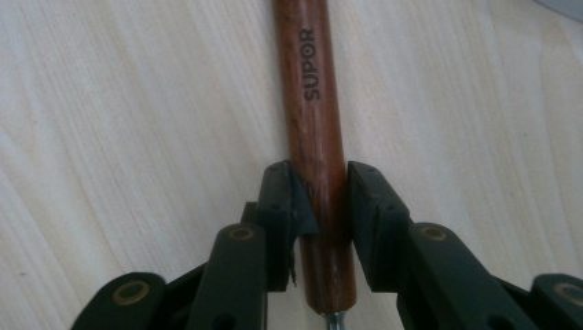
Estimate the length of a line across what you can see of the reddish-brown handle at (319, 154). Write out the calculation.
Actual size ≈ 1.4 cm
Opposite edges: (291, 157), (342, 152)
Apparent size = √((342 − 291)² + (157 − 152)²) = 51 px
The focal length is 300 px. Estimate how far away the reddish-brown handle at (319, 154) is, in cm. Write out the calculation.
Distance from the camera = focal length × actual size / apparent size = 300 × 1.4 / 51 = 8.2 cm
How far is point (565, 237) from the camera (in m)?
0.12
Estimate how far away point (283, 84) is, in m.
0.09
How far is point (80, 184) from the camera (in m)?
0.11
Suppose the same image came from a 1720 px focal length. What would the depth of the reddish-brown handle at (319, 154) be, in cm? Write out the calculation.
Distance from the camera = focal length × actual size / apparent size = 1720 × 1.4 / 51 = 47.2 cm
